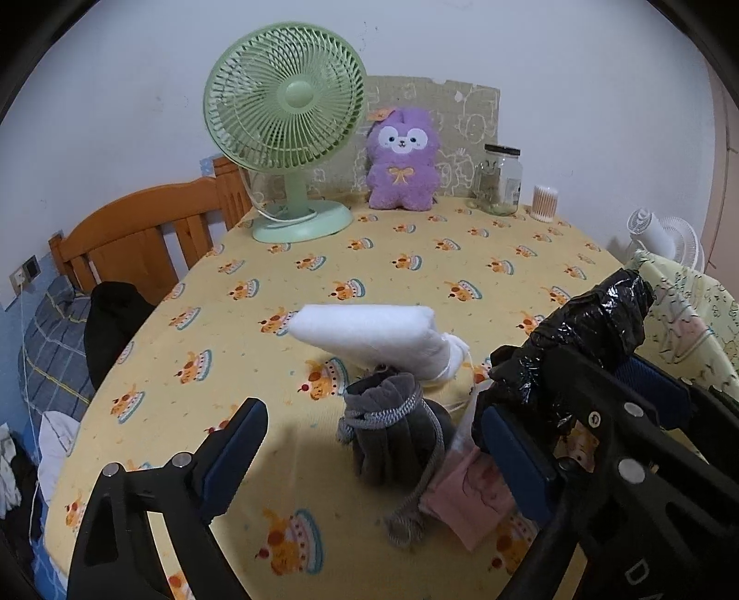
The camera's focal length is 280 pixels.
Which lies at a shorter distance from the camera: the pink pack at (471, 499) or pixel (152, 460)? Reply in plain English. The pink pack at (471, 499) is in front.
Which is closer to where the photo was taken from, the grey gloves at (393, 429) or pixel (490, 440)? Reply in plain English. Pixel (490, 440) is in front.
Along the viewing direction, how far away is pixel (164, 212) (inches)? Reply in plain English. Maybe 21.6 inches.
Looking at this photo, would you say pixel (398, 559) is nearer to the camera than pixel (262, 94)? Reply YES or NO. YES.
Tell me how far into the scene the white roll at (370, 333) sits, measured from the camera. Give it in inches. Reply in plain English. The white roll at (370, 333) sits about 4.9 inches away.
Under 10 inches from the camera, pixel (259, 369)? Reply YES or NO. YES.
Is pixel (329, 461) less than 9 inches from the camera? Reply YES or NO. YES.
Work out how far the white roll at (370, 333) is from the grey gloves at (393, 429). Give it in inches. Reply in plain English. They're about 1.9 inches apart.
